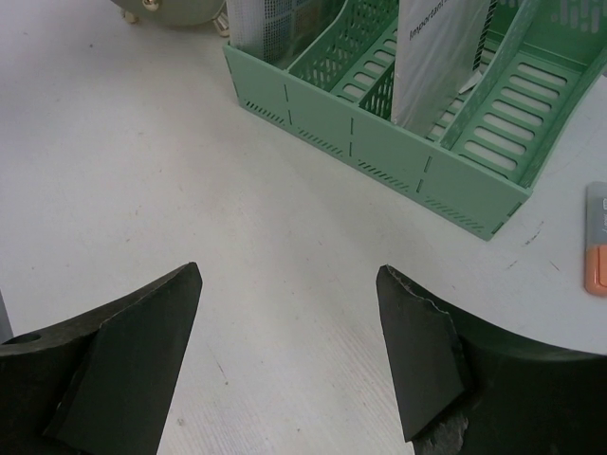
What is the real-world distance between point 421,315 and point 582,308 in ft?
1.053

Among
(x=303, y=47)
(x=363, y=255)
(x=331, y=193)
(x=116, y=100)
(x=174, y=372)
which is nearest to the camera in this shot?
(x=174, y=372)

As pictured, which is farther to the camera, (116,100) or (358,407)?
(116,100)

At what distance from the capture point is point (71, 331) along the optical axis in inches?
3.18

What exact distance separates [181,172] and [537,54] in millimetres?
449

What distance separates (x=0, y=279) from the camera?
15.05 inches

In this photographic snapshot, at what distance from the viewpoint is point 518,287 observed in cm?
33.9

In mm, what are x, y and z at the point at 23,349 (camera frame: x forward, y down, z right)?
(65, 21, -50)

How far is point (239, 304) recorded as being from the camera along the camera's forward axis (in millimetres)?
352

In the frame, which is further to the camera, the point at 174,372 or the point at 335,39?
the point at 335,39

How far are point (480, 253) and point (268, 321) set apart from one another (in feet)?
0.697

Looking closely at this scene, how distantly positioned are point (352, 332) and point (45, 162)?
0.412 metres

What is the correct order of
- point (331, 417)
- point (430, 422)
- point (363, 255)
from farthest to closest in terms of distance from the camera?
point (363, 255), point (331, 417), point (430, 422)

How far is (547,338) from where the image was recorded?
319 mm

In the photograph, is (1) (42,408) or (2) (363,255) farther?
(2) (363,255)

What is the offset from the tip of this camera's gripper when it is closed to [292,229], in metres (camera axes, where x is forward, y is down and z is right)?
(0.232, -0.020, -0.005)

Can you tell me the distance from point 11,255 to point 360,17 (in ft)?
1.540

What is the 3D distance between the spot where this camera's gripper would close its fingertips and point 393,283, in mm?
43

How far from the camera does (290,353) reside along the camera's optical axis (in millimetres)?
330

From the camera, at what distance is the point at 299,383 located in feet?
1.045

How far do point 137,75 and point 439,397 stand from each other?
54.7cm

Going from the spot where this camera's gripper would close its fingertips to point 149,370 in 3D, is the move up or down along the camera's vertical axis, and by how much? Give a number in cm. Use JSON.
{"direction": "down", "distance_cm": 2.2}

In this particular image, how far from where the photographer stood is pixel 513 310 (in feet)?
1.086

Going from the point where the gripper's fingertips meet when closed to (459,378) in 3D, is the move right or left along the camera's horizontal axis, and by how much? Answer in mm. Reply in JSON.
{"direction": "right", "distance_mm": 37}

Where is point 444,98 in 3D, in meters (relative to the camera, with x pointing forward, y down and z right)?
(0.395, -0.145, 0.150)

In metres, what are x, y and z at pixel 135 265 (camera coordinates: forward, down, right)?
(0.377, 0.033, -0.172)

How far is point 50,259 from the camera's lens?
1.272 ft
